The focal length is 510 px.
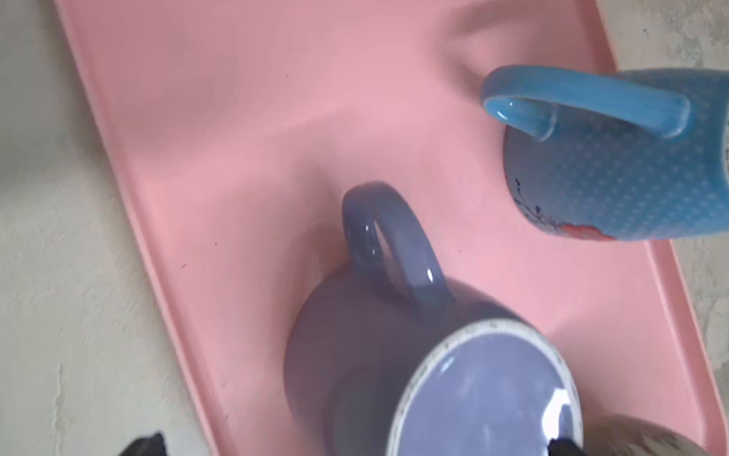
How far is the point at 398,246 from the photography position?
0.18 metres

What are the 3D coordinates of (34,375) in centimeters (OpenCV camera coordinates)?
(-12.2, 4.9, 19.8)

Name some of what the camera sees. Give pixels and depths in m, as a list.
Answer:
- pink tray (287, 4): 0.220 m

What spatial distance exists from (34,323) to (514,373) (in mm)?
172

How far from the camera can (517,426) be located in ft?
0.58

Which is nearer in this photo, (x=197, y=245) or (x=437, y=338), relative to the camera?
(x=437, y=338)

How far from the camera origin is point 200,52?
207mm

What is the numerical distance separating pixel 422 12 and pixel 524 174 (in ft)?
0.31

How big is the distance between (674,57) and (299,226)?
0.28 metres

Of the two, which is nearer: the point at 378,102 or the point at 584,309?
the point at 378,102

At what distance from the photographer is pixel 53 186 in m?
0.19

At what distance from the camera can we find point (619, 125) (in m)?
0.21

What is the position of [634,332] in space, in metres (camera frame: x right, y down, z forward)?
(0.159, 0.054, 0.318)

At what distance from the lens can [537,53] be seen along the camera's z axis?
0.28 m

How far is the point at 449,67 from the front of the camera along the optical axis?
0.26 m

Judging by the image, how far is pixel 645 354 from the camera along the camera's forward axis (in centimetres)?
32.2

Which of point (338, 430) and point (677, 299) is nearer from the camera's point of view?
point (338, 430)

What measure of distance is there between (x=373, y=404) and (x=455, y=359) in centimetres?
2.8
